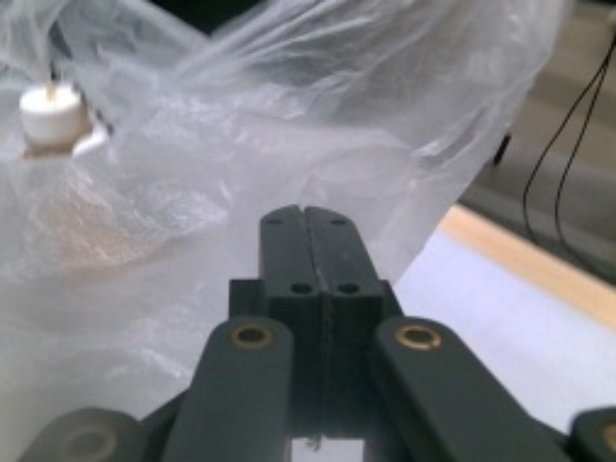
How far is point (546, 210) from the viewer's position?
162.3 centimetres

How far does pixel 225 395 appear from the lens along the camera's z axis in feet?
0.195

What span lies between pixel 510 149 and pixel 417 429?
5.426ft

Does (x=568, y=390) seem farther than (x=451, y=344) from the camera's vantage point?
Yes

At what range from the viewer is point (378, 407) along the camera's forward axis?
77mm

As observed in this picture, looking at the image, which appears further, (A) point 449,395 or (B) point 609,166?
(B) point 609,166

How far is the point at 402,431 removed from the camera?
0.205 feet

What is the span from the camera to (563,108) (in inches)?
55.95

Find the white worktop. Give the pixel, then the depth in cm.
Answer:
(517,341), 36.1 cm

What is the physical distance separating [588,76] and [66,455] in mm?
1529

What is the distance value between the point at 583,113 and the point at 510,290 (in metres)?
1.184

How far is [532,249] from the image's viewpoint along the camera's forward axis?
0.472 metres

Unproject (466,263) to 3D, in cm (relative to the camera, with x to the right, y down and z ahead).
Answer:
(12.0, 2.5, 42.0)

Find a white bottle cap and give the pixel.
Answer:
[49, 115]

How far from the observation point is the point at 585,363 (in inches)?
13.90

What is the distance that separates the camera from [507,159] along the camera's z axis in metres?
1.633

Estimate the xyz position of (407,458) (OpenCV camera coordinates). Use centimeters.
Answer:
(1.2, 2.7, 6.5)

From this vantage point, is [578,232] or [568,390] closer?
[568,390]

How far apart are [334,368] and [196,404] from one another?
0.096ft
